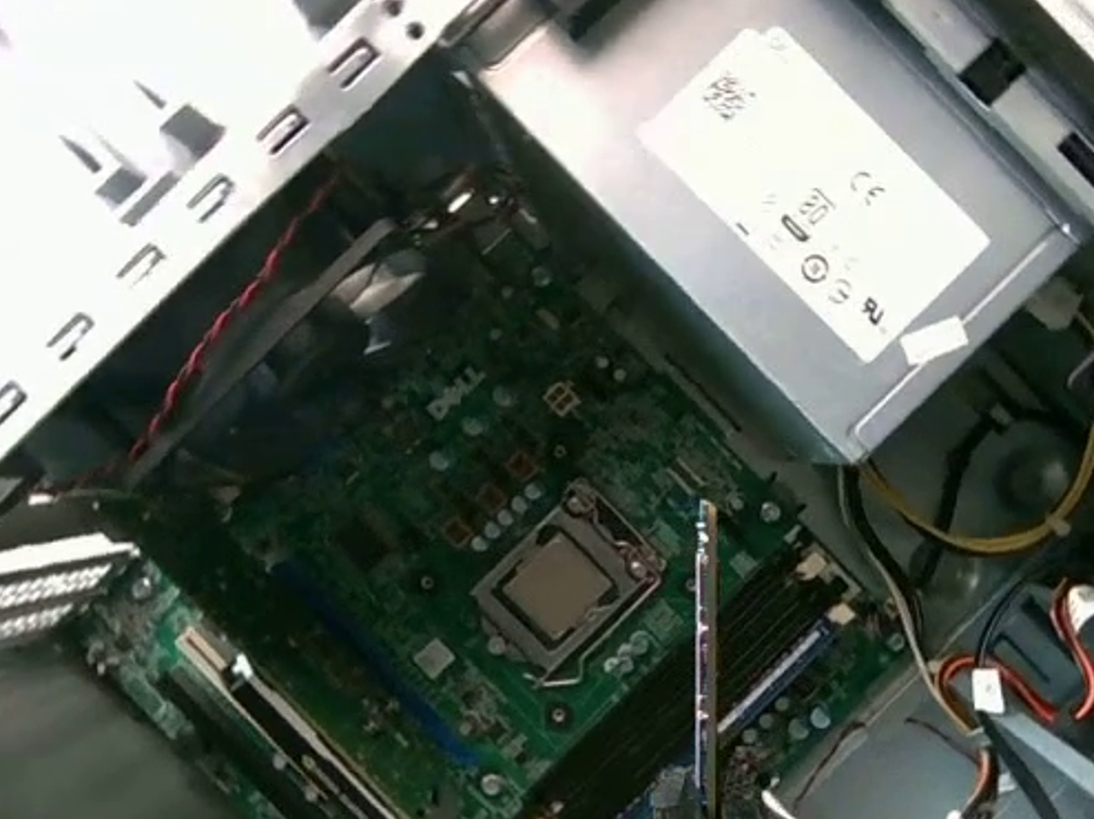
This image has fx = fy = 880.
To get the white label at x=767, y=138 over to the motherboard at x=417, y=640, would it have to go right or left in the image?
left
Does the white label at x=767, y=138 measure wider than 0.7 inches? Yes or no?
yes
To reach where the white label at x=767, y=138 sits, must the motherboard at x=417, y=640 move closer to the camera or farther from the camera?
closer
Tell me if the motherboard at x=417, y=640 is up or down from the white label at x=767, y=138 in this photo.
down
